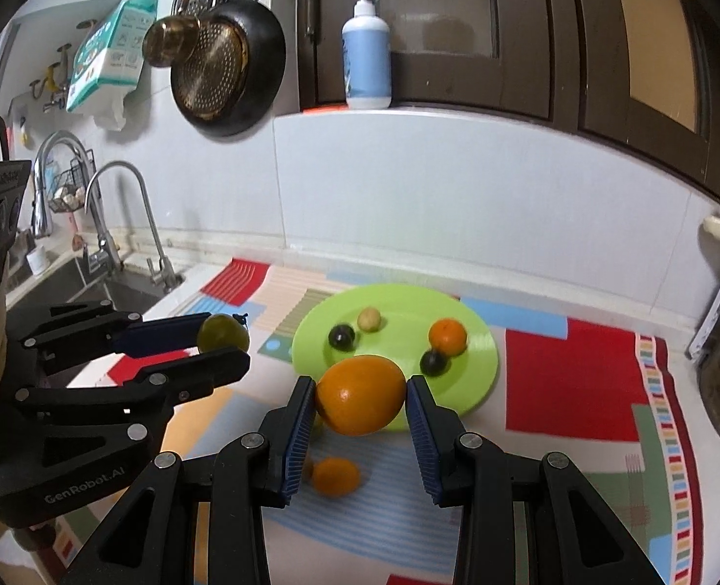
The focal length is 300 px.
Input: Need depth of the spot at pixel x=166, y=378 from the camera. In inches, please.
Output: 3.6 inches
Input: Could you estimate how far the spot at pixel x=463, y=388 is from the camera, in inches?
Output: 10.3 inches
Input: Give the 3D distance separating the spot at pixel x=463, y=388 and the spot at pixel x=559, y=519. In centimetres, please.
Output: 23.2 centimetres
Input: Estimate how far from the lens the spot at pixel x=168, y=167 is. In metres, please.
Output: 0.461 metres
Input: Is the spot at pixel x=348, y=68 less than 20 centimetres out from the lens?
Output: No
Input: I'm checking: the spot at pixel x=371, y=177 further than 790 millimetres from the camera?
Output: No
